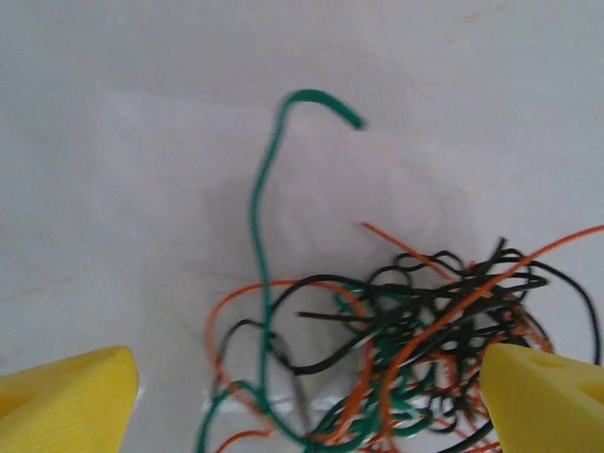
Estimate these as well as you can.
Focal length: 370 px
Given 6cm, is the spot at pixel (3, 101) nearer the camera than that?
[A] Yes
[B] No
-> [B]
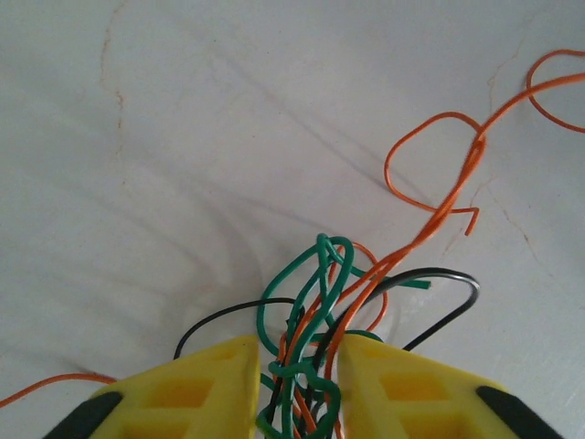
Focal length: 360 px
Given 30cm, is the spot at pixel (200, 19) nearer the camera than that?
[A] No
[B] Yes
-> [B]
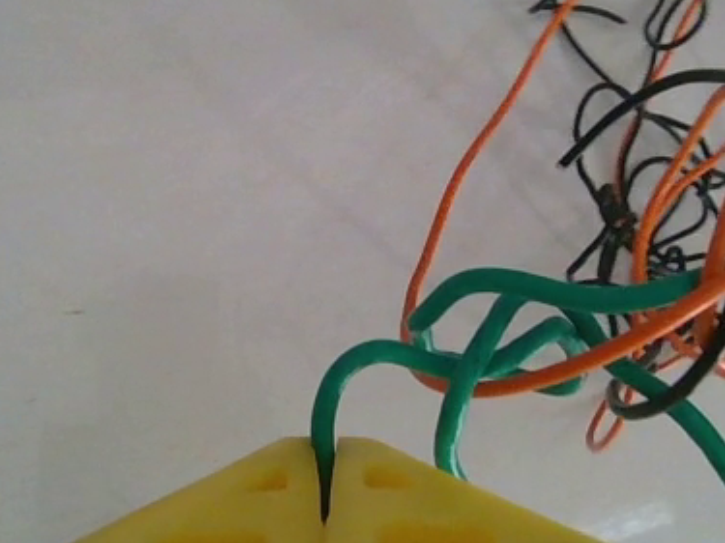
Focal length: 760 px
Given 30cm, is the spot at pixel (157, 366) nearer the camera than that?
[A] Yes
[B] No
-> [A]
